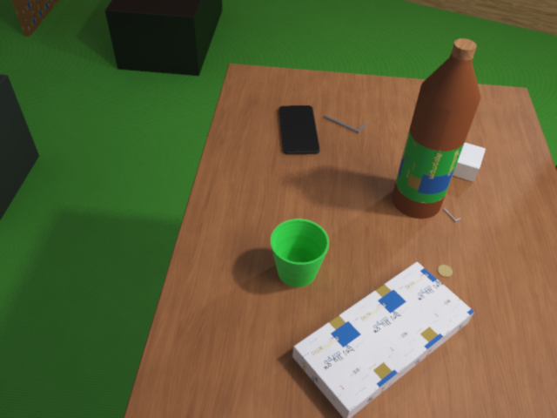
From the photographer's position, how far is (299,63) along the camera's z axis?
2.94 m

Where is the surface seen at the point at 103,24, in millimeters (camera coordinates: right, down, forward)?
(-1022, -1073, 3156)

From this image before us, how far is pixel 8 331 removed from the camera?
179.5 centimetres

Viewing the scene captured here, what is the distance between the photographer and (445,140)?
0.81 metres

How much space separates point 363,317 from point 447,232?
0.26 meters

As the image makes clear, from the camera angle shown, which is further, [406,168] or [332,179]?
[332,179]

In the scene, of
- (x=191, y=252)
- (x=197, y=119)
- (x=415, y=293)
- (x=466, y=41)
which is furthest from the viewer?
(x=197, y=119)

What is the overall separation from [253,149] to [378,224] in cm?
28.9

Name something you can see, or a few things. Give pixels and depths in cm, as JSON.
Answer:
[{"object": "phone", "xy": [298, 130], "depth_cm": 108.4}, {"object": "bottle", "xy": [437, 133], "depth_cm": 80.7}]

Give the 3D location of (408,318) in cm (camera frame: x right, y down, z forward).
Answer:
(18.5, 15.5, 77.0)

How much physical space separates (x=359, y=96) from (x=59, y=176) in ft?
5.16

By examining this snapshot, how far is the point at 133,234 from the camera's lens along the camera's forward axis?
209.2 cm

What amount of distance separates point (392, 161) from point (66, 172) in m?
1.70

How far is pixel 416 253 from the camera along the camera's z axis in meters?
0.89

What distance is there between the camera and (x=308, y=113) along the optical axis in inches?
44.17

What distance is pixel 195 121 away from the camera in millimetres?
2574

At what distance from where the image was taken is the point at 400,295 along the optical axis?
79.6 cm

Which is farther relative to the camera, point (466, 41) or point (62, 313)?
point (62, 313)
